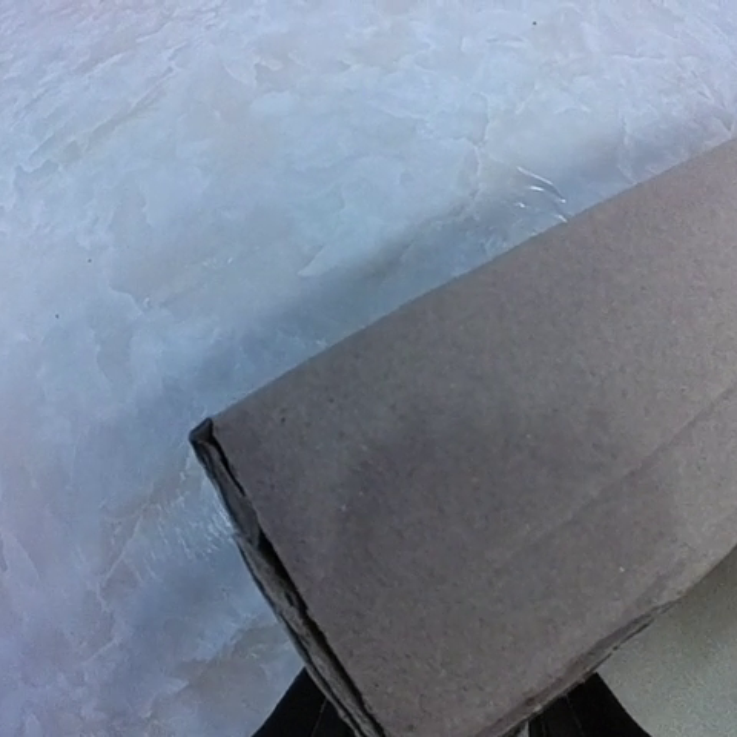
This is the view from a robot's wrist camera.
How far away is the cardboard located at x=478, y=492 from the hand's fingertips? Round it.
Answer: 2 inches
